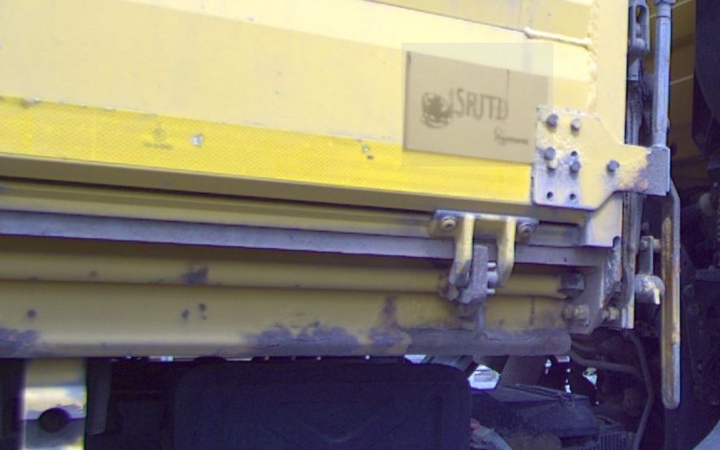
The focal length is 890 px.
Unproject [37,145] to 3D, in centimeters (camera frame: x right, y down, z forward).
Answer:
(-41, -10, 132)

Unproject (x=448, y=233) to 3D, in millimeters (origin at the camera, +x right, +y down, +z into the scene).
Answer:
(122, 11, 1219)

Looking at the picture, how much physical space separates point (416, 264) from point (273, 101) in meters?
0.25

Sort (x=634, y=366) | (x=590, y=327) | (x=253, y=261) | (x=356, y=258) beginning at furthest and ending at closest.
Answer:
(x=590, y=327)
(x=634, y=366)
(x=356, y=258)
(x=253, y=261)

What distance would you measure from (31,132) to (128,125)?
0.12 metres

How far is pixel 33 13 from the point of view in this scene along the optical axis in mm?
1331

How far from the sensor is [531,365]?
9.99 ft

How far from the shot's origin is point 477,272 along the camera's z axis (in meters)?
1.20

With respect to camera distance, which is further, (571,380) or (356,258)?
(571,380)

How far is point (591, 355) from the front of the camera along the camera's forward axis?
2573 mm

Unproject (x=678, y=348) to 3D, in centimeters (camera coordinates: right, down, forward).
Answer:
(73, 27, 195)

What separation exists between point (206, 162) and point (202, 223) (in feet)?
0.73

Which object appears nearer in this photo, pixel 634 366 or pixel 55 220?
pixel 55 220

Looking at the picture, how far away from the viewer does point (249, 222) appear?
122cm

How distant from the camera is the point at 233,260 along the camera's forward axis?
1.10 meters

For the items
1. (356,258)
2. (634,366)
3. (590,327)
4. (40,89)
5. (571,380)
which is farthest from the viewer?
(571,380)

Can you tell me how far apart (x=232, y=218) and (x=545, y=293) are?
1688 millimetres

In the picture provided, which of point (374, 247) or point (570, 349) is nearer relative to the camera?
point (374, 247)

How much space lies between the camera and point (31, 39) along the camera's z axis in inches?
52.4

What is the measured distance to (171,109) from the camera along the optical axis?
4.59 feet

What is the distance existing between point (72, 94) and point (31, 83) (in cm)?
5

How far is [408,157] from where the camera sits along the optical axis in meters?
1.50

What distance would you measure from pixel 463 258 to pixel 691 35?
3.10ft
